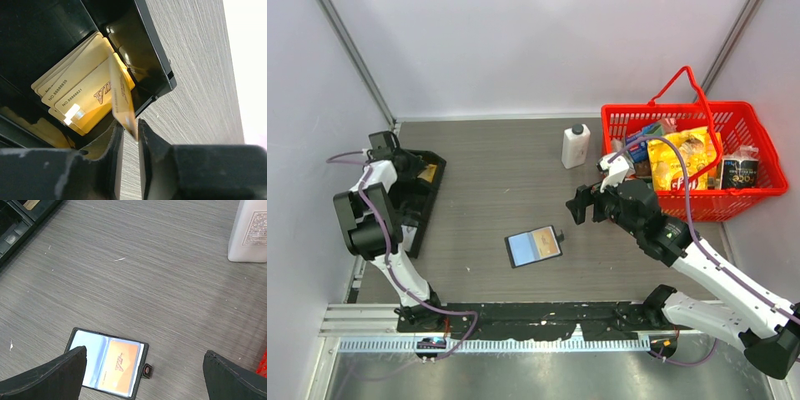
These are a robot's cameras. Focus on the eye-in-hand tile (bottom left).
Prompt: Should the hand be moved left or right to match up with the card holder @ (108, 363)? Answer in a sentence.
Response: Relative to the end effector, the card holder @ (108, 363) falls on the left.

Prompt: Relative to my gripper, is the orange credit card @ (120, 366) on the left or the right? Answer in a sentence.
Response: Relative to the gripper, the orange credit card @ (120, 366) is on the left.

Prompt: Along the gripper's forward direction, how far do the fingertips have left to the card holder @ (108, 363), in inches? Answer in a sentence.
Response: The fingertips would come level with the card holder @ (108, 363) after a forward move of 4.5 in.

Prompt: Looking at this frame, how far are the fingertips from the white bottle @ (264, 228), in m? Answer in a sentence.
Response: The Euclidean distance from the gripper fingertips to the white bottle @ (264, 228) is 0.294 m.

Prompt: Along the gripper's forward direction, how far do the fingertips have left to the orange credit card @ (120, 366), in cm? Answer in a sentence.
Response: In the gripper's forward direction, the gap from the tips to the orange credit card @ (120, 366) measures 10.6 cm.

